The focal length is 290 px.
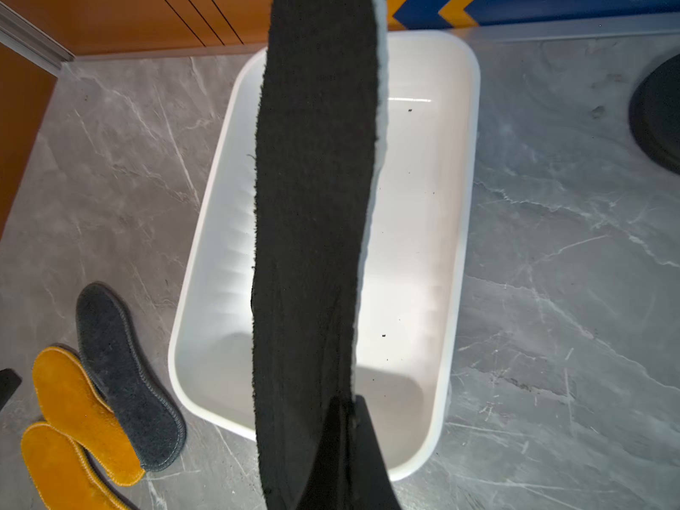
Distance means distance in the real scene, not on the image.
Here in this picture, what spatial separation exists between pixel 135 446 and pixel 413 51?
1.634 ft

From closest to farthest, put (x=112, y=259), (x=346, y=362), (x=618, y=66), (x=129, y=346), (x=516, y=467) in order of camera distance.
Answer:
(x=346, y=362) < (x=516, y=467) < (x=618, y=66) < (x=129, y=346) < (x=112, y=259)

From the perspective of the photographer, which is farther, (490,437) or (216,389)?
(216,389)

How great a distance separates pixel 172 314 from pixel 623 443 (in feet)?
1.550

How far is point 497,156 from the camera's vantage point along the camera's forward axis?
0.288 metres

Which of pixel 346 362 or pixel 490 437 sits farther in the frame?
pixel 490 437

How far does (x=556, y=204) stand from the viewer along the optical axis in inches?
10.43

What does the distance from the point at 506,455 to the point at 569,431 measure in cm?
5.4

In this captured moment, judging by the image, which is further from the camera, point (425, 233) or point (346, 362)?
point (425, 233)

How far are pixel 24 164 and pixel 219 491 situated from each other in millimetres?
616

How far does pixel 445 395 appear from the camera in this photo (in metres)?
0.202

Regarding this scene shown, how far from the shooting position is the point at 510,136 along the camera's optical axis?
0.288m

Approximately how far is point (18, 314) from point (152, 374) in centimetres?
28.3

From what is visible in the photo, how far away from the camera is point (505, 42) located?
0.307 meters

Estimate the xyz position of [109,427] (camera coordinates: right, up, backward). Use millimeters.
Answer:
(-281, -196, -362)

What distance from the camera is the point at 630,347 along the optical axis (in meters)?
0.232

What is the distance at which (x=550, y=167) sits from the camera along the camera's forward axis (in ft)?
0.892

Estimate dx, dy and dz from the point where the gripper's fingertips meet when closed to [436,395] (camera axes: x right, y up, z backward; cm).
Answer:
(6.6, -4.4, -10.7)

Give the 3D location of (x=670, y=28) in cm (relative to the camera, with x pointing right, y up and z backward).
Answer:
(32.6, 20.8, -26.7)

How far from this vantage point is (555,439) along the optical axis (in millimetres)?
237

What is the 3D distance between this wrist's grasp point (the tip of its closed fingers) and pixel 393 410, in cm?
19.3

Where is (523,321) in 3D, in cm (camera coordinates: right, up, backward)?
(16.9, -5.6, -25.7)

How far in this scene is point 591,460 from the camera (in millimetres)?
229

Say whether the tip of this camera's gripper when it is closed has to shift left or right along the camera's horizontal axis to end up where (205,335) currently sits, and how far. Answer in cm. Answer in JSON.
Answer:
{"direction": "left", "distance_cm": 14.3}

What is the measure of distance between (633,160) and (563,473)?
26.4 cm

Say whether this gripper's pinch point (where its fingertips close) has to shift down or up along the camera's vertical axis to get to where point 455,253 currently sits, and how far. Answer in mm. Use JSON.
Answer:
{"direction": "up", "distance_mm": 51}

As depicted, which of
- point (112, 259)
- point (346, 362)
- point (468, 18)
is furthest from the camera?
point (112, 259)
